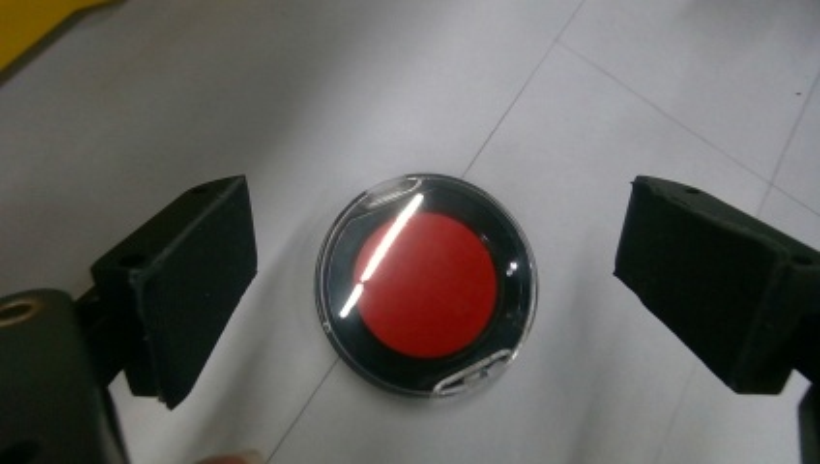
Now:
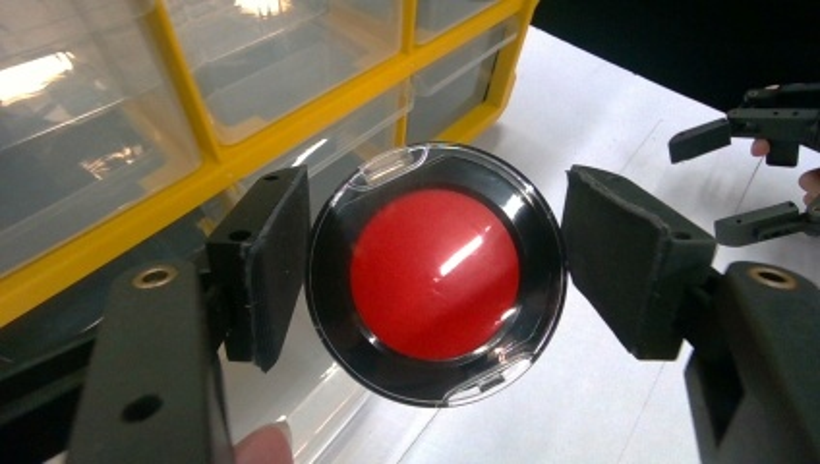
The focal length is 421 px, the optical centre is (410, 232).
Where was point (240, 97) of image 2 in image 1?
out of view
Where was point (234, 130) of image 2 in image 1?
out of view
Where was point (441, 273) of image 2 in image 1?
moved
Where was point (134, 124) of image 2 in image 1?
out of view
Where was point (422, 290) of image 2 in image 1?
moved
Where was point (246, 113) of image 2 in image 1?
out of view
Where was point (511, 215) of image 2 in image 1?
moved
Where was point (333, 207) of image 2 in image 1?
moved
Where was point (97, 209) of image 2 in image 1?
out of view
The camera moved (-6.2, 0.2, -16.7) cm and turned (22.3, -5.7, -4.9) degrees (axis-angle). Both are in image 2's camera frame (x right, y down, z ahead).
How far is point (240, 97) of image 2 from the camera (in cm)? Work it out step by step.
In image 1: out of view, so can't triangulate
Estimated depth ≈ 16.9 cm
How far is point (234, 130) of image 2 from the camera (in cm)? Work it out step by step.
In image 1: out of view, so can't triangulate
Estimated depth ≈ 17.6 cm
